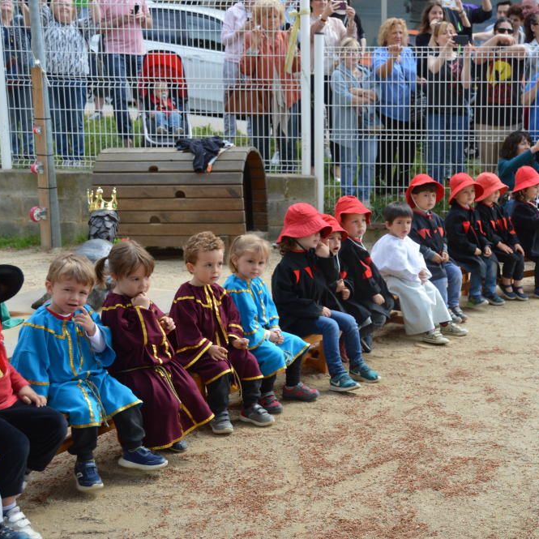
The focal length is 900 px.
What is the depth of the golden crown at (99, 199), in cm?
810.9
